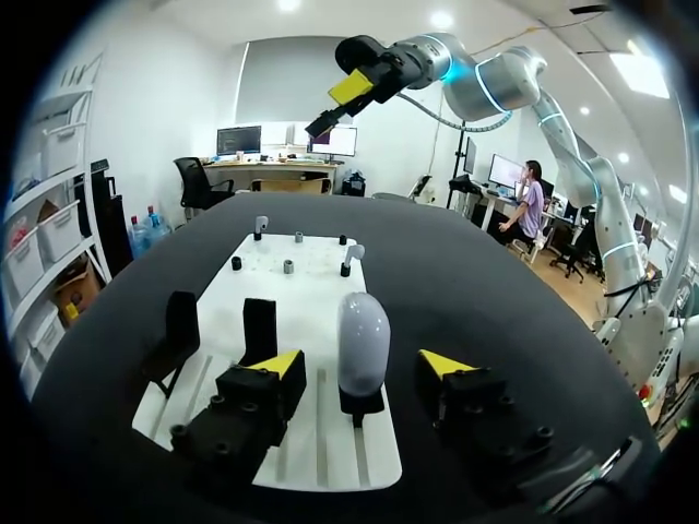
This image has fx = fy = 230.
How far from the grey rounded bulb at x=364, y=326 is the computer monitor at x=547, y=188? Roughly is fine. Between the computer monitor at x=547, y=188 and the grey rounded bulb at x=364, y=326, the distance is 3.51 metres.
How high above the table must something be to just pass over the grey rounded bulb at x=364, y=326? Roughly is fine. Measured up from the table, the highest point of the grey rounded bulb at x=364, y=326 is at 0.07 metres.
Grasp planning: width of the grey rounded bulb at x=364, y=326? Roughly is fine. The real-world width of the grey rounded bulb at x=364, y=326 is close to 0.02 metres.
